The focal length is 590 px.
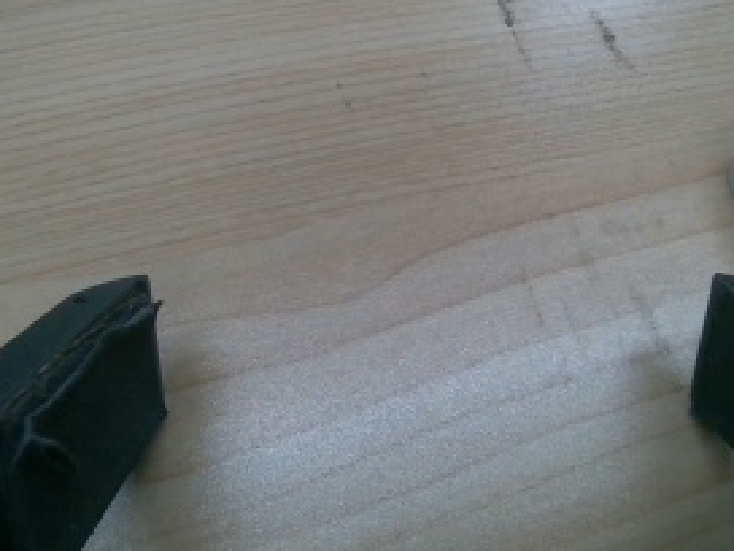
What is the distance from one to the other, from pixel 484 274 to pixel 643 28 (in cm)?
7.8

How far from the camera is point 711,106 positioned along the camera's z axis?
127mm

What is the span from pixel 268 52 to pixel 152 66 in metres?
0.03

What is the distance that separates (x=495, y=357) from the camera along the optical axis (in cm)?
10.3

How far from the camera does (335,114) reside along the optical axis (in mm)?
127

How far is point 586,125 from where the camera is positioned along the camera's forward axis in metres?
0.12

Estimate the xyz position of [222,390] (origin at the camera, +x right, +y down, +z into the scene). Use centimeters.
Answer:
(-2.5, 2.0, 10.1)

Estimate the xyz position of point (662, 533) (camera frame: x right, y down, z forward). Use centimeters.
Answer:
(4.5, 4.0, 9.0)

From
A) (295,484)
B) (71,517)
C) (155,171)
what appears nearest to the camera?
(71,517)

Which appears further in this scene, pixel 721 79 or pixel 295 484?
pixel 721 79

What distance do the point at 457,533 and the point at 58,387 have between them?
0.201ft

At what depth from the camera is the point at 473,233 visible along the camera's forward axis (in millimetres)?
114

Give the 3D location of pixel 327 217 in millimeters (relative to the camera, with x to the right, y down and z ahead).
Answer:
(-8, -11, 116)

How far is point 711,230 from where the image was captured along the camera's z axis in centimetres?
11.3

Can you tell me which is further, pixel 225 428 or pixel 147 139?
pixel 147 139

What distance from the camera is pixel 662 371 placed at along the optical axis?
0.10 m

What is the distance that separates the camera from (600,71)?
0.13 meters

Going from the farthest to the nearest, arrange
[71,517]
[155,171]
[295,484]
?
[155,171] > [295,484] > [71,517]

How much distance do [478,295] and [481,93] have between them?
0.05 metres

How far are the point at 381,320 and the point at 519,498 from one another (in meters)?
0.04

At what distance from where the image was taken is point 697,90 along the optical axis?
12.9 cm

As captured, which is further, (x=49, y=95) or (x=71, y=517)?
(x=49, y=95)

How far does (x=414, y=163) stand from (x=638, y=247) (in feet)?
0.15
